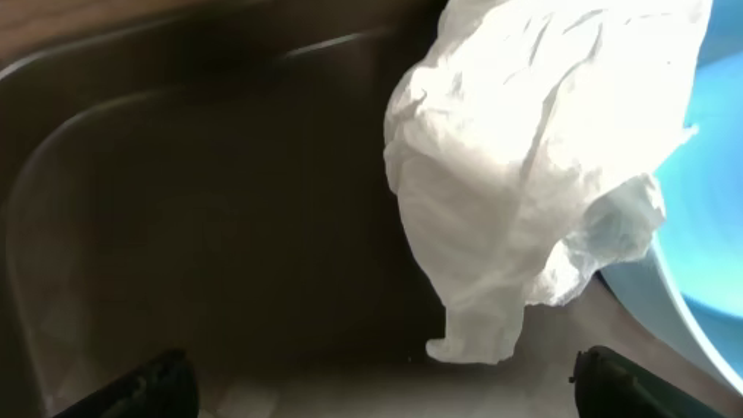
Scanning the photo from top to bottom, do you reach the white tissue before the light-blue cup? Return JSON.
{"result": "yes"}
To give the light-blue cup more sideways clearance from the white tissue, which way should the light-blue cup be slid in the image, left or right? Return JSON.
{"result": "right"}
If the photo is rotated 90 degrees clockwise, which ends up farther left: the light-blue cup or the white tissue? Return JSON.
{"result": "the light-blue cup"}
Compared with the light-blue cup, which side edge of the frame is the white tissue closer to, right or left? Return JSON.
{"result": "left"}
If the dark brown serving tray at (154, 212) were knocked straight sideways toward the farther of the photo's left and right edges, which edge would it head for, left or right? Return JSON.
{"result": "right"}
